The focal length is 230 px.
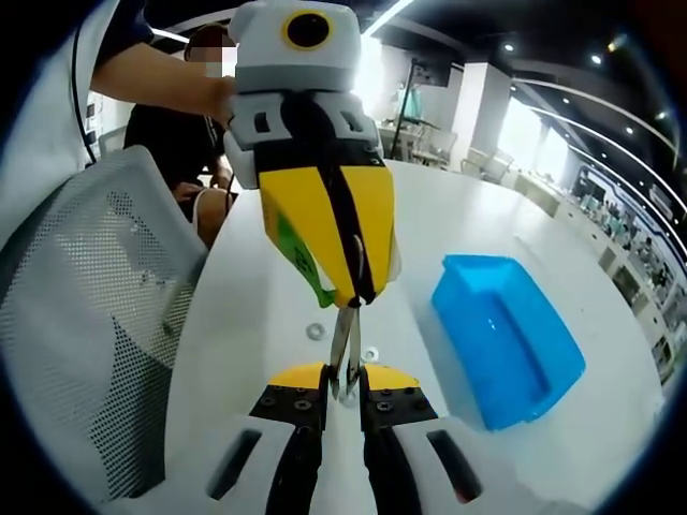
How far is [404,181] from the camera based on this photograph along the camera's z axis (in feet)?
1.76

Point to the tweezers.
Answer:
(341,343)

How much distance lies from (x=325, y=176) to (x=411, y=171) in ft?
2.14

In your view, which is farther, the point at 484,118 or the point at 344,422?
the point at 484,118

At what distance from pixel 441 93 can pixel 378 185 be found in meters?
4.34

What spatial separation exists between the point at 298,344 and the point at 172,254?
6.70 inches

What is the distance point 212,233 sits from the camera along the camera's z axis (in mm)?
574

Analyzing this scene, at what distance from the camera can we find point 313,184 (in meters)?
0.07

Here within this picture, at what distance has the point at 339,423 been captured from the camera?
12.4cm

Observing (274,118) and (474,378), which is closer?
(274,118)

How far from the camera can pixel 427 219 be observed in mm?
383

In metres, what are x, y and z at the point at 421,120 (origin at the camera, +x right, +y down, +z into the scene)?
(0.613, -1.152, 1.524)

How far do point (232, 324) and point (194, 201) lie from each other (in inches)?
21.87

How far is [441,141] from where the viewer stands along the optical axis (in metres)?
2.85

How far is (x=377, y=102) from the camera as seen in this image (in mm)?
2876

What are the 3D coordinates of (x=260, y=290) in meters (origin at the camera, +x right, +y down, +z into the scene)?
(-0.083, 0.028, 0.207)

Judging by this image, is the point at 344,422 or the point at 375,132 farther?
the point at 344,422

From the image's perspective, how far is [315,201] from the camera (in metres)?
0.07
